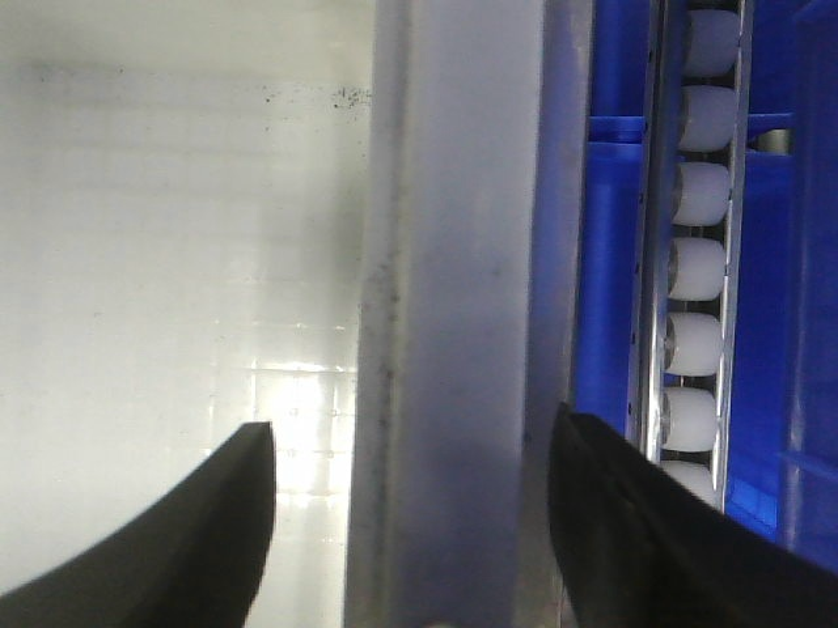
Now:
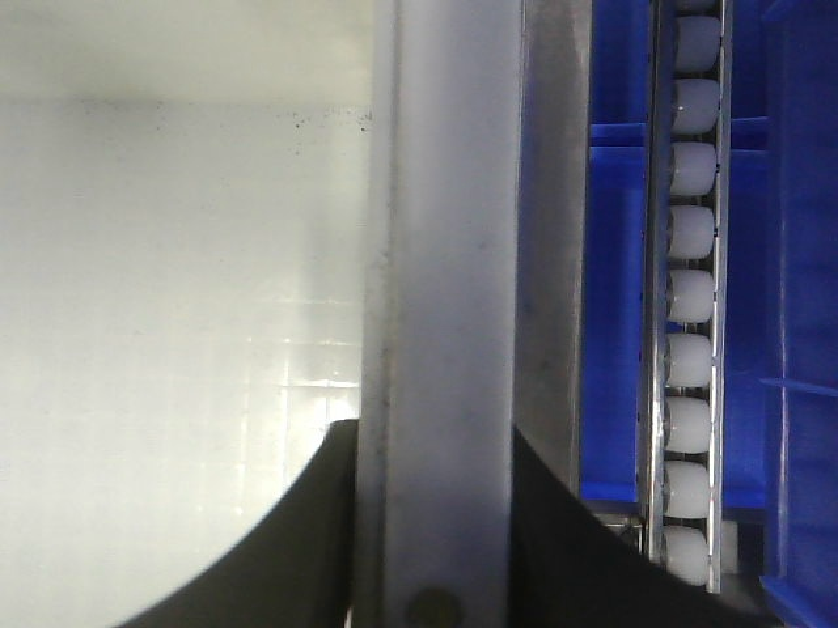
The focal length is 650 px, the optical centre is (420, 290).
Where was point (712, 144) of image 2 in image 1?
[725, 165]
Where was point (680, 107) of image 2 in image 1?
[689, 119]
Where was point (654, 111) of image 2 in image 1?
[657, 121]
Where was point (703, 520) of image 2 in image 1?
hidden
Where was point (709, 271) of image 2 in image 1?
[715, 315]
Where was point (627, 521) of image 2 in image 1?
hidden
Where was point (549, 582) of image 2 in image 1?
on the gripper
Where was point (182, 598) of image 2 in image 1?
on the gripper
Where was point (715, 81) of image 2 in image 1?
[731, 90]
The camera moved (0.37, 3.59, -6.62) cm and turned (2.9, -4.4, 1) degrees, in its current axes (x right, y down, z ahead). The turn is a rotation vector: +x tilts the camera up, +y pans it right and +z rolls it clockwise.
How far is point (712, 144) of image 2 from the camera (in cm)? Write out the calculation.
Match in image 1: (725, 165)
Lens distortion: small
Without the rotation = (725, 165) rotated by (-2.9, 4.4, -1) degrees = (783, 189)
Shift in x = 783 - 712 = 71 px
Pixels from centre = 783 - 420 = 363 px
Depth = (focal length * move right - pixels from centre * move ahead) / shift = (650 * 0.37 - 363 * (-6.62)) / 71 = (240.5 - (-2403.06)) / 71 = 2643.56 / 71 = 37.2 cm
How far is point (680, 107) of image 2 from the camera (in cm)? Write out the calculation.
Match in image 1: (689, 119)
Lens distortion: small
Without the rotation = (689, 119) rotated by (-2.9, 4.4, -1) degrees = (743, 143)
Shift in x = 743 - 680 = 63 px
Pixels from centre = 743 - 420 = 323 px
Depth = (focal length * move right - pixels from centre * move ahead) / shift = (650 * 0.37 - 323 * (-6.62)) / 63 = (240.5 - (-2138.26)) / 63 = 2378.76 / 63 = 37.8 cm
